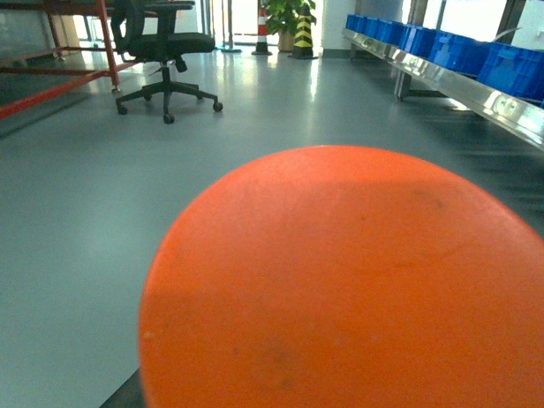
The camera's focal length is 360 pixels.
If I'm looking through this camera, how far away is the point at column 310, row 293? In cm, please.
The depth is 7.1 cm.
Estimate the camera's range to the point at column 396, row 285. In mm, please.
It's about 72 mm away.
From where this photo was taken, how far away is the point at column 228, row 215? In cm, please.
8.7 cm from the camera.
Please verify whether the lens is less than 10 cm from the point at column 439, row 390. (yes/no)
yes
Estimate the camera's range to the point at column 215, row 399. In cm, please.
The camera is 6.1 cm from the point at column 215, row 399.
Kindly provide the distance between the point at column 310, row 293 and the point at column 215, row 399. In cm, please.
Looks like 2.6 cm.
